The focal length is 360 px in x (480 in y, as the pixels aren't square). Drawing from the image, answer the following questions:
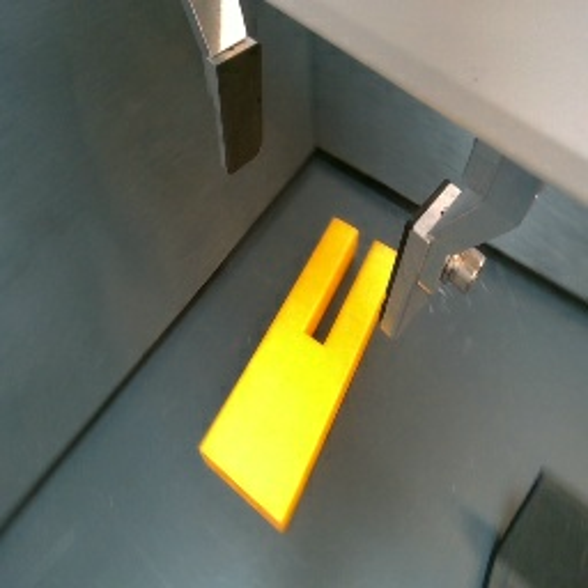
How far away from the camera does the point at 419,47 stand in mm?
65

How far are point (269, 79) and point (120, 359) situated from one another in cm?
19.2

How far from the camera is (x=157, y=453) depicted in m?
0.206

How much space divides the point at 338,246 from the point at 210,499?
143mm

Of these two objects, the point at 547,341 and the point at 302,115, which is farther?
the point at 302,115

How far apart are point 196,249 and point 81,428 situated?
0.351ft

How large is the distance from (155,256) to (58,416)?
0.087m

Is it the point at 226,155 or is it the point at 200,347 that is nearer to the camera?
the point at 226,155

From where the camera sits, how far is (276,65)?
0.288m

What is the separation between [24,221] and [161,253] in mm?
73

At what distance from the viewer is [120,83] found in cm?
21.7

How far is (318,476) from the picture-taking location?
0.654 ft

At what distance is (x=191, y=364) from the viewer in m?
0.231

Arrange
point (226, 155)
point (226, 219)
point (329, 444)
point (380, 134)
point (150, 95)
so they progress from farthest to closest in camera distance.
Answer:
point (380, 134) → point (226, 219) → point (150, 95) → point (329, 444) → point (226, 155)

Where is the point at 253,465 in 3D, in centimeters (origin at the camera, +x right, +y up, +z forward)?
(-1.7, -6.4, 18.3)

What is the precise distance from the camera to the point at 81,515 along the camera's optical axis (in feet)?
0.628

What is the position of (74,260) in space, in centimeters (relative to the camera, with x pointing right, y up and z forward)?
(-12.0, 1.5, 20.2)

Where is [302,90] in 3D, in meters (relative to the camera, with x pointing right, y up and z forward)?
(0.013, 0.131, 0.304)

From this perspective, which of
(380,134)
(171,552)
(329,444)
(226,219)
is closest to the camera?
(171,552)

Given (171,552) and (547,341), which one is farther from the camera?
(547,341)

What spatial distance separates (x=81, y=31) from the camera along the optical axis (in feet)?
0.673

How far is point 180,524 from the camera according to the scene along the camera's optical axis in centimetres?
18.9

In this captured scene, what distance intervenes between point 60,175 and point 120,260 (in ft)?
0.152
